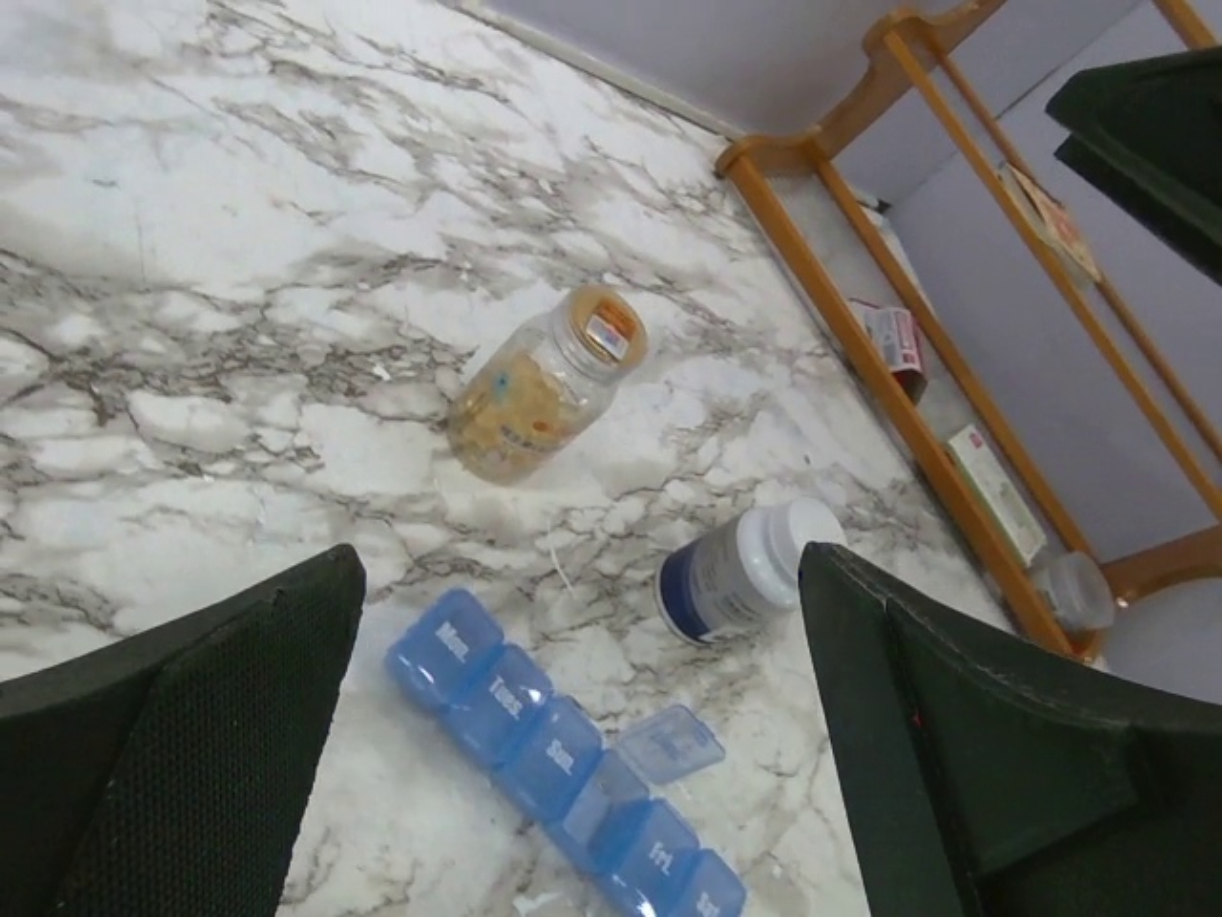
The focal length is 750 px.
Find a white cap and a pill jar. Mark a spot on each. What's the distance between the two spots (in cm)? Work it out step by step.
White cap: at (795, 524), depth: about 32.0 cm
Pill jar: at (545, 386), depth: about 29.4 cm
Offset in the image plane: about 11.8 cm
Depth offset = 32.0 - 29.4 = 2.6 cm
Total distance = sqrt(offset in the image plane^2 + depth offset^2) = sqrt(11.8^2 + 2.6^2) = 12.1 cm
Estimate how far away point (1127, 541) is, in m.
0.693
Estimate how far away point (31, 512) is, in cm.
22.9
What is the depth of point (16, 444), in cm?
23.6
